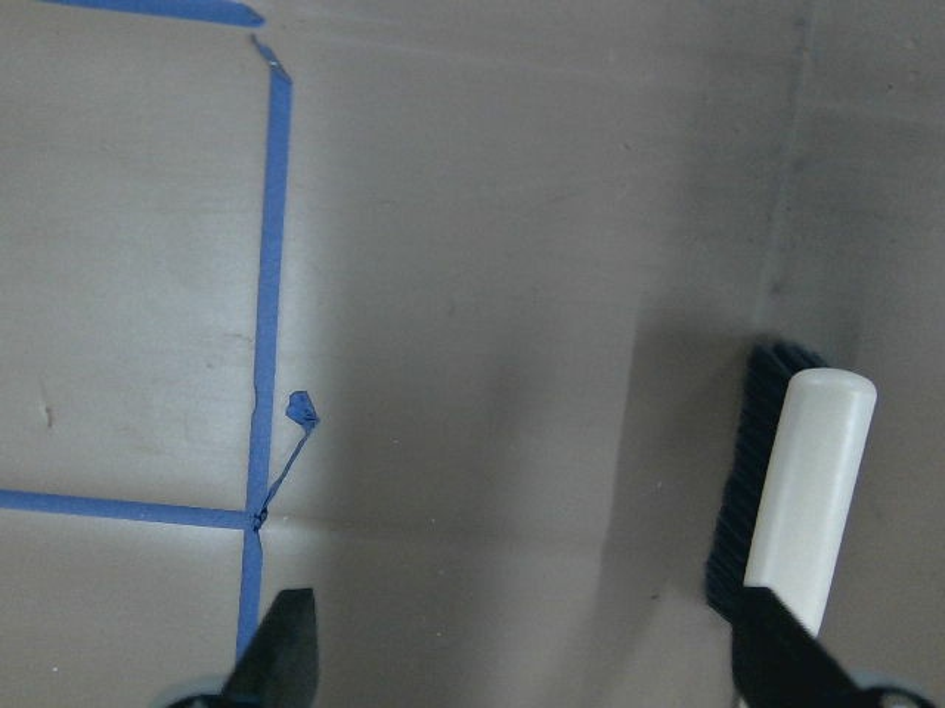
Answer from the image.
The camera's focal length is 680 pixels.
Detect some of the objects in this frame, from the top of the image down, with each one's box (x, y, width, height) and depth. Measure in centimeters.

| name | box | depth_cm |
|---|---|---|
| blue tape | [236, 37, 56, 619] | 31.0 |
| blue tape | [254, 391, 66, 139] | 33.6 |
| blue tape | [0, 490, 251, 40] | 33.9 |

